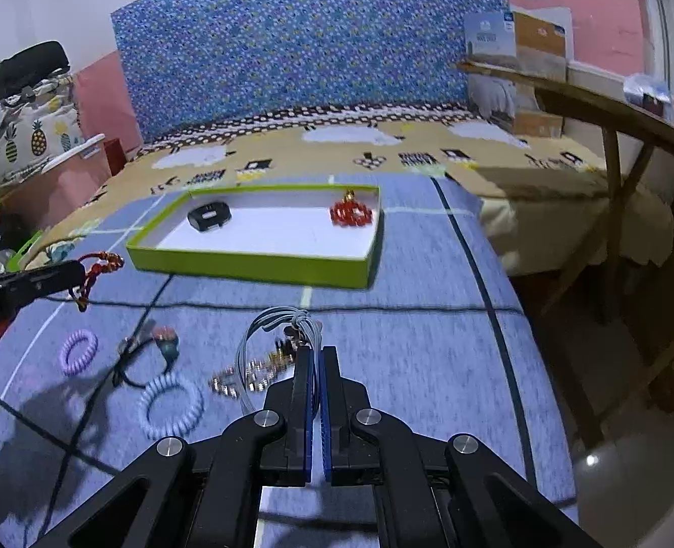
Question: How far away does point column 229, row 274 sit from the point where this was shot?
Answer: 11.3 inches

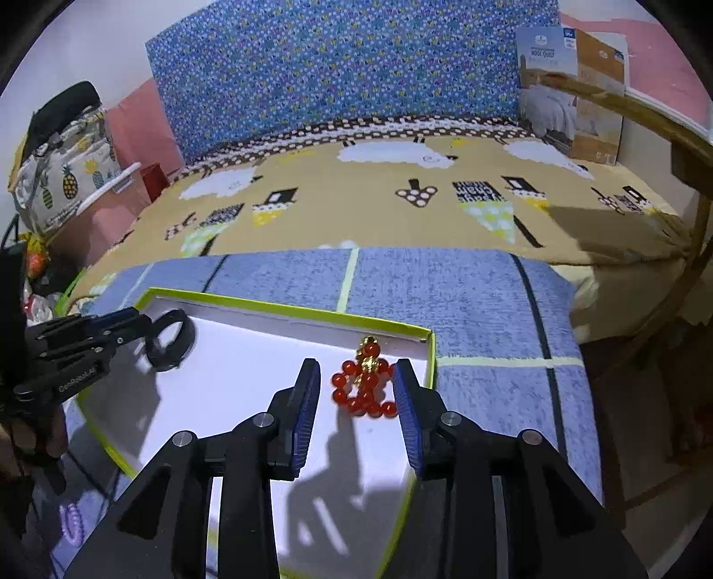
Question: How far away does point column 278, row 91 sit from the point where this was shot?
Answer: 35.7 inches

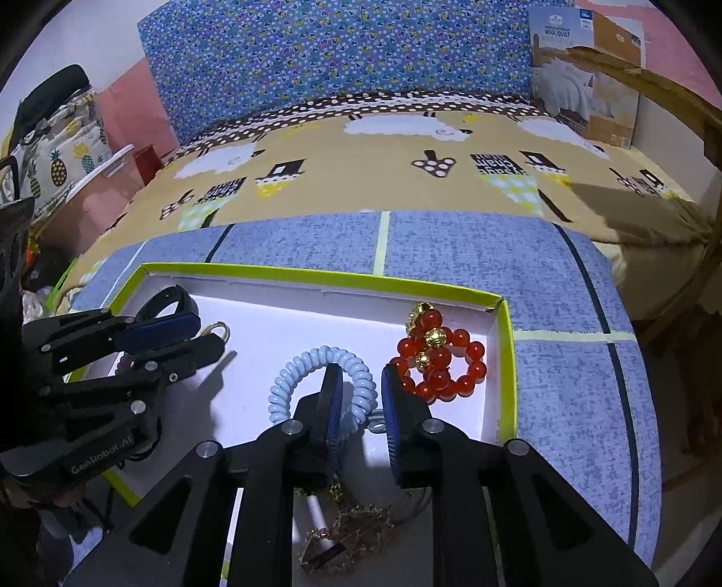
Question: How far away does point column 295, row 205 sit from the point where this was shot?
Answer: 16.1 inches

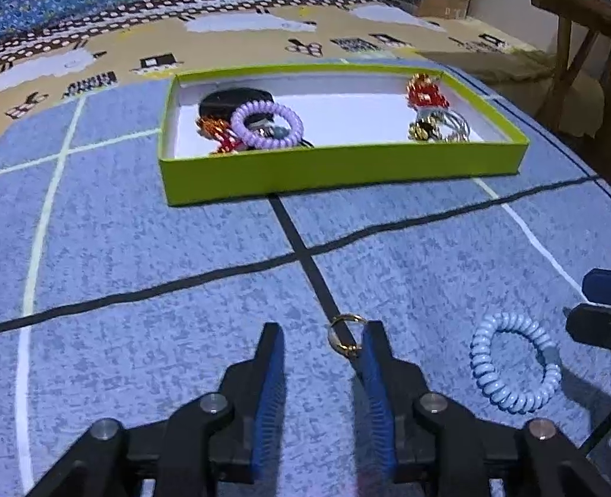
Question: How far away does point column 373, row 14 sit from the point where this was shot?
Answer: 39.8 inches

